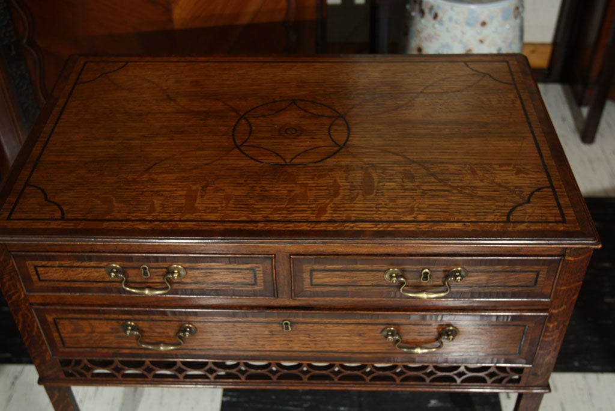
The physical length of the drawer front panel at x=295, y=334 comes to roughly 2.2 ft.
In the real world, the longest dimension of the inlaid circular medallion is about 0.5 ft.
The span of the pierced lattice carving along its longest direction is 2.1 ft.
Tip to tip, the brass bail pull at x=425, y=294 measures about 0.3 ft.
The inlaid circular medallion is at a depth of 4.9 ft.
